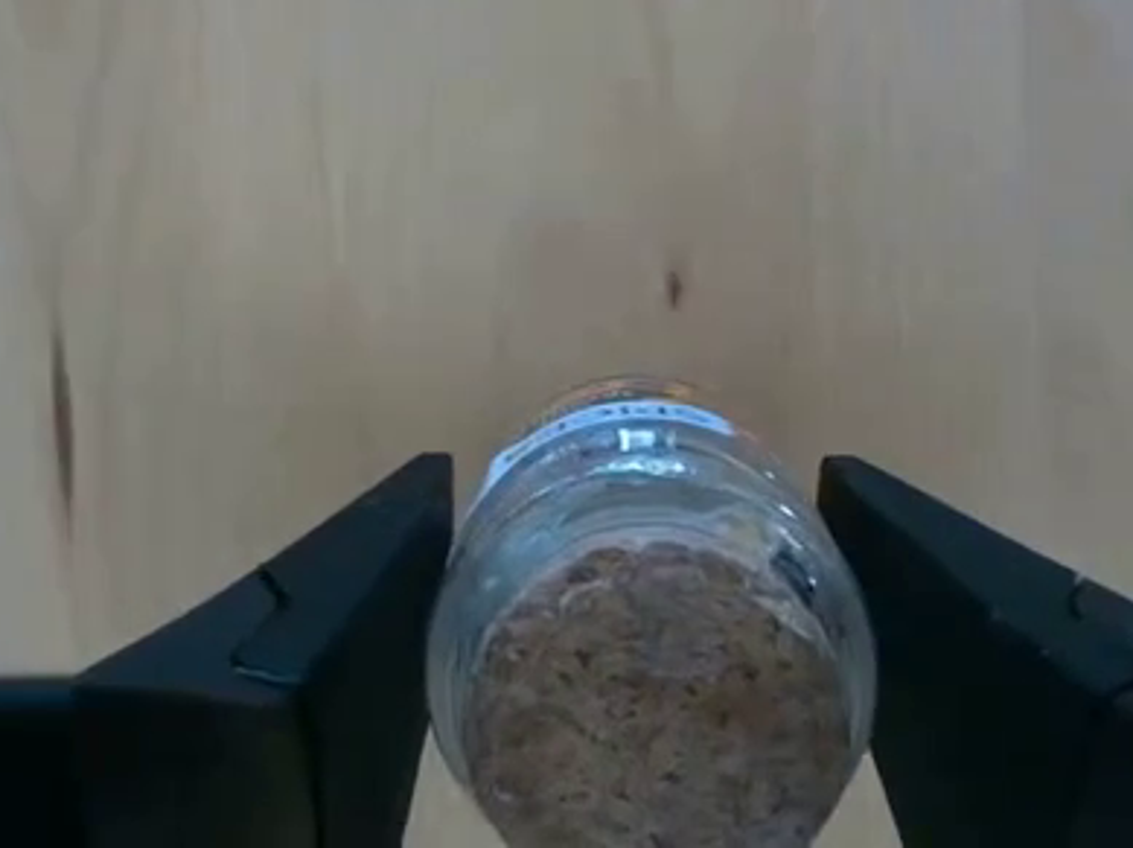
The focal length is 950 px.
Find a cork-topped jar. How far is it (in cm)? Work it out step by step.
Pixel: (645, 630)
Opposite edges: (435, 614), (866, 614)
Span in pixels = 866 - 435 = 431 px
Actual span: about 3.6 cm
Depth = focal length * actual span / span in pixels = 950 * 3.6 / 431 = 7.9 cm
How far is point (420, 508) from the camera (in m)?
0.089
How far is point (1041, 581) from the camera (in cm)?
7.4
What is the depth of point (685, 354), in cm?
12.9
